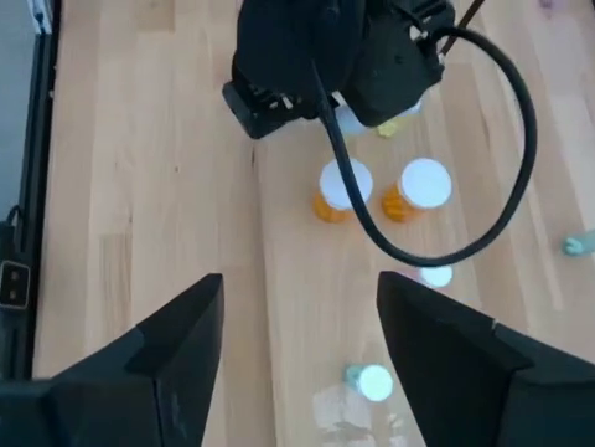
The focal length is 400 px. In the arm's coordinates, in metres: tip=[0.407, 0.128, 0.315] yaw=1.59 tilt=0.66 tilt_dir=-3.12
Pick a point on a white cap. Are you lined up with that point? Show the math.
White cap: at (425, 181)
Going straight down, the gripper lands at: (276, 329)
Offset right in the image: about 0.129 m
Offset up in the image: about 0.123 m
Image right, in the arm's axes = (cos(yaw), sin(yaw)) = (cos(1.59), sin(1.59)) = (-0.019, 1.000)
Image up, in the arm's axes = (-sin(yaw), cos(yaw)) = (-1.000, -0.019)
Move = offset right * image right + offset up * image up = 0.129 * (-0.019, 1.000) + 0.123 * (-1.000, -0.019) = (-0.125, 0.127) m
Target = tip + move = (0.407, 0.128) + (-0.125, 0.127) = (0.282, 0.255) m
Length of the move = sqrt((-0.125)^2 + 0.127^2) = 0.178 m
Lined up (within 0.02 m)? 0.178 >= 0.02, so no
